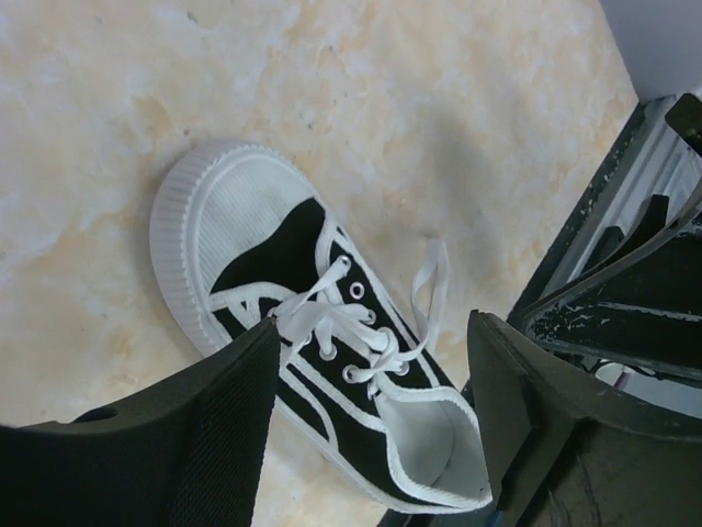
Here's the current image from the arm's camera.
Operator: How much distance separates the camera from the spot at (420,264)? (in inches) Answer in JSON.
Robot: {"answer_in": 13.3}
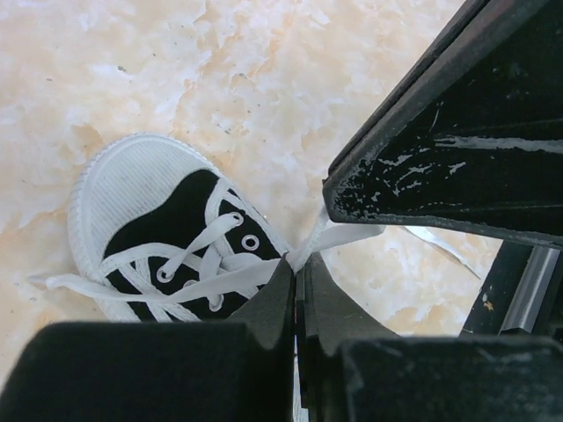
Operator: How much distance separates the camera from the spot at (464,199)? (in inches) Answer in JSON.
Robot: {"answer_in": 3.6}
